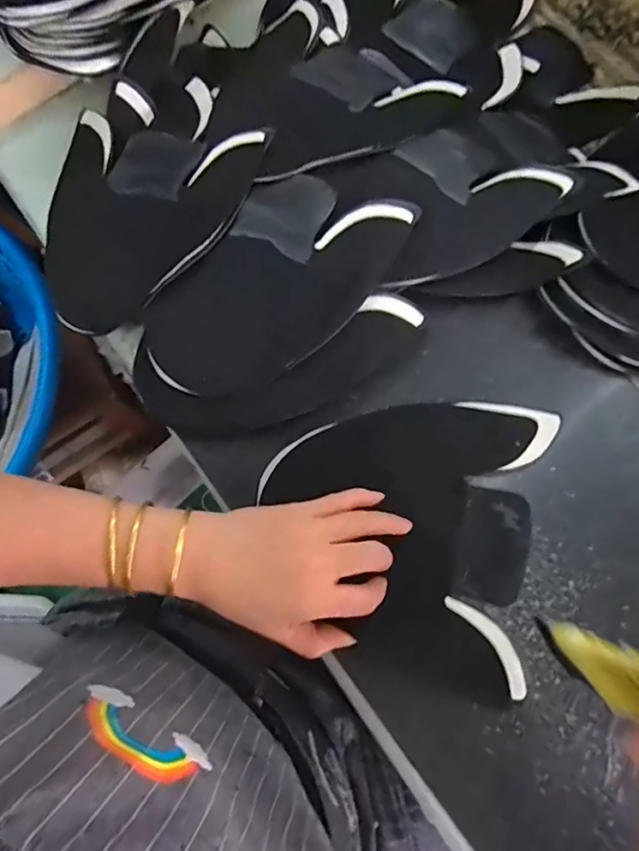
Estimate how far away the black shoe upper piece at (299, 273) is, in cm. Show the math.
Endpoints: (379, 198), (201, 397)
Real size ≈ 20.6 cm
Apparent size = √((379 − 201)² + (397 − 198)²) = 267 px
Focal length ≈ 500 px
Depth = focal length × real size / apparent size = 500 × 20.6 / 267 = 38.6 cm
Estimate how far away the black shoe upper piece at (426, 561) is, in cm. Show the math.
Endpoints: (258, 504), (527, 504)
Real size ≈ 18.8 cm
Apparent size = 527 − 258 = 269 px
Depth = focal length × real size / apparent size = 500 × 18.8 / 269 = 34.9 cm
